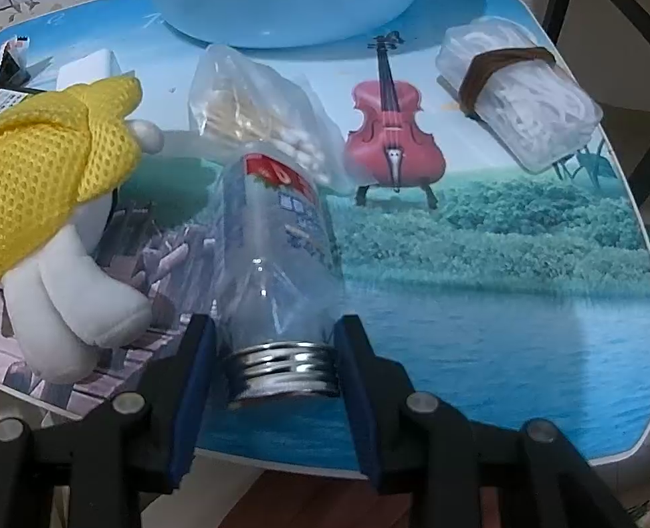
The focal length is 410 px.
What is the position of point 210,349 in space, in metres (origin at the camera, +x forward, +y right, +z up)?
(0.107, -0.031, -0.024)

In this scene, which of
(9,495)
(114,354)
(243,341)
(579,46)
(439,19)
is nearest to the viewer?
(9,495)

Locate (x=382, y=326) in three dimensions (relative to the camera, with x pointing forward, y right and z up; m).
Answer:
(0.137, 0.019, -0.021)

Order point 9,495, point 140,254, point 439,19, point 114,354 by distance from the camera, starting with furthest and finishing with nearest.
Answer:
point 439,19 > point 140,254 > point 114,354 > point 9,495

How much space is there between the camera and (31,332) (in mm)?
108

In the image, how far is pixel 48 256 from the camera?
110 millimetres

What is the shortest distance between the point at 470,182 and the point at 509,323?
64mm

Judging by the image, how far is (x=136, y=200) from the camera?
16.7cm

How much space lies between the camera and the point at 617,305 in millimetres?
134

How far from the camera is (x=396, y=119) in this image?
0.187 m

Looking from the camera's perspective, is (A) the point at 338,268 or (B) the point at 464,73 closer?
(A) the point at 338,268

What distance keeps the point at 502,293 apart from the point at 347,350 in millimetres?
71

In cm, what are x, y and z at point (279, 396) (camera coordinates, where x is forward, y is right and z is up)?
(10.2, -1.1, -3.4)

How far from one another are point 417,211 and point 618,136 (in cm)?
107.1

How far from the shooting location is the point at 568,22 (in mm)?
681

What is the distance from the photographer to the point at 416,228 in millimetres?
155

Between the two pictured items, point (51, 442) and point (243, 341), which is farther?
point (243, 341)

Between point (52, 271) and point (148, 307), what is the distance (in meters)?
0.034

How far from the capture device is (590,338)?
129mm

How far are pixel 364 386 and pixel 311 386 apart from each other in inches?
0.69

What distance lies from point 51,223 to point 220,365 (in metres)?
0.071

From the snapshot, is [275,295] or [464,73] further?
[464,73]

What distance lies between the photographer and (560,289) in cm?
14.0
